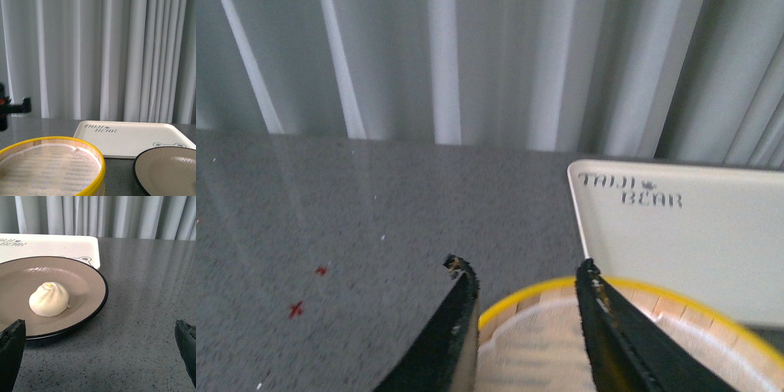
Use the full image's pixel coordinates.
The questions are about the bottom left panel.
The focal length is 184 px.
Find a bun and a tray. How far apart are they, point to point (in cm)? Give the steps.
Bun: at (49, 299), depth: about 24.6 cm
Tray: at (40, 247), depth: about 57.3 cm
Gap in the image plane: about 15.8 cm
Depth gap = 57.3 - 24.6 = 32.7 cm
Total distance = sqrt(gap in the image plane^2 + depth gap^2) = sqrt(15.8^2 + 32.7^2) = 36.3 cm
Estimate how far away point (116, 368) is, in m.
0.218
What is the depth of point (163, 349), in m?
0.244
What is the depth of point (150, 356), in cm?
23.4
